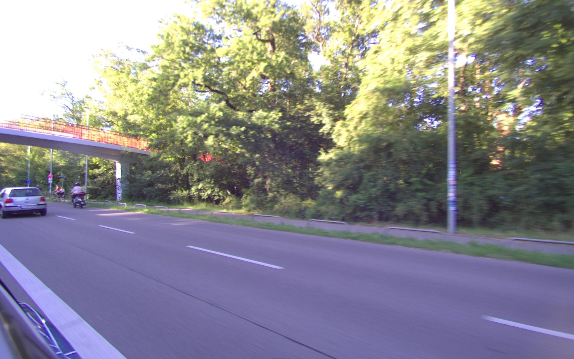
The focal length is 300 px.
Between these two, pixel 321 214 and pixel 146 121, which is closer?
pixel 321 214

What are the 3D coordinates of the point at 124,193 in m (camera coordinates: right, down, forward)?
(-14.37, 1.31, 27.08)

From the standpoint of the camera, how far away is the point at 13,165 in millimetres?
61791

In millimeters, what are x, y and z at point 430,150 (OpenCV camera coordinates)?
(5942, -1101, 12023)

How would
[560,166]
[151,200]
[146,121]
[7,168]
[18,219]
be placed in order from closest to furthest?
[560,166] → [18,219] → [146,121] → [151,200] → [7,168]

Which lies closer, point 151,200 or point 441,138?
point 441,138

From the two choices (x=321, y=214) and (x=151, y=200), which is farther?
(x=151, y=200)

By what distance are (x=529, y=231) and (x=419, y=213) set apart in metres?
3.26

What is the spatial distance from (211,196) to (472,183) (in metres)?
18.0

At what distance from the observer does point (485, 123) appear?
11188 mm

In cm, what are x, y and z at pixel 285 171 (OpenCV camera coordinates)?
(15, -32, 1493)

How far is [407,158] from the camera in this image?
1099 cm

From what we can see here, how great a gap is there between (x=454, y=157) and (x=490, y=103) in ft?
14.8

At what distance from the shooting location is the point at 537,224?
31.8 feet

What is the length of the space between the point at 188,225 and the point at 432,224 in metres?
8.94

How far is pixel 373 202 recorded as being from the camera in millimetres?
12003

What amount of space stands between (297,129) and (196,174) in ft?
38.0

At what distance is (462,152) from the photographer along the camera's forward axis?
38.4 feet

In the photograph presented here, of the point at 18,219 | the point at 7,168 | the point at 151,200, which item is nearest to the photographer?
the point at 18,219

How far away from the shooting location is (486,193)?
10.7 metres

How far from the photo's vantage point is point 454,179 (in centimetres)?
965

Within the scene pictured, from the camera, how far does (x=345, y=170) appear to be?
13089 millimetres

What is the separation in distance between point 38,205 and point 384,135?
15.4 metres
